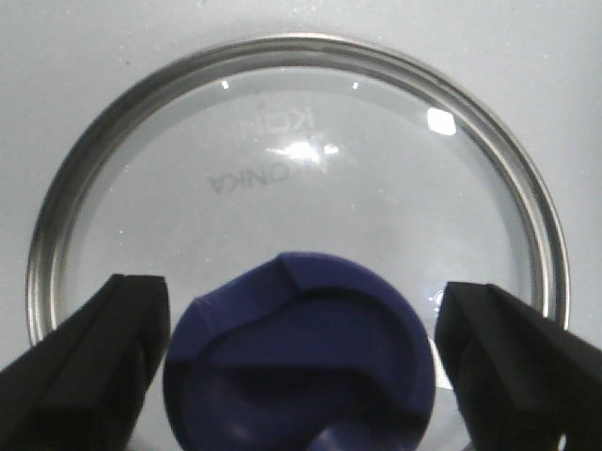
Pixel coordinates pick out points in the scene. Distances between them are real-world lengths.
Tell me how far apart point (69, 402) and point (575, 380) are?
0.252 feet

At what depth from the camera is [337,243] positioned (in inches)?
6.29

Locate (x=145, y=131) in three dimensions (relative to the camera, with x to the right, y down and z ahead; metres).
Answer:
(-0.053, -0.025, 0.156)

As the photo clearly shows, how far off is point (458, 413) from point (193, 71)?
5.89 inches

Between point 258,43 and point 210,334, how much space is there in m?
0.10

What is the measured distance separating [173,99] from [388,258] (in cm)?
9.1

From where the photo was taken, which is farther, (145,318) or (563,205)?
(563,205)

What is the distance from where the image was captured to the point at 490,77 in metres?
0.15

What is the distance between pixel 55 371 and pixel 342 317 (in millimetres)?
55

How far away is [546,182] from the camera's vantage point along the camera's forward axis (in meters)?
0.16

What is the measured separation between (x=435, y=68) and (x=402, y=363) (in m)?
0.10

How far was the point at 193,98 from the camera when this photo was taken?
155mm

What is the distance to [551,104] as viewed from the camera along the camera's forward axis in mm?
155

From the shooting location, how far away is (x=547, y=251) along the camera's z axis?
157mm

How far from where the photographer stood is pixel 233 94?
0.15 metres

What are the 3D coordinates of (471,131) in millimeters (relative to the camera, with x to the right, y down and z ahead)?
(57, -25, 156)

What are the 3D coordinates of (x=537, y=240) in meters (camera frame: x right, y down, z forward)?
(0.079, 0.012, 0.157)

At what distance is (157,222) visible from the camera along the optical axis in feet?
0.52

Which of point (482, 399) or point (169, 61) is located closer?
point (482, 399)

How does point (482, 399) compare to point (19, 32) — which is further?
point (19, 32)

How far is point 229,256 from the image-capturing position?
160mm
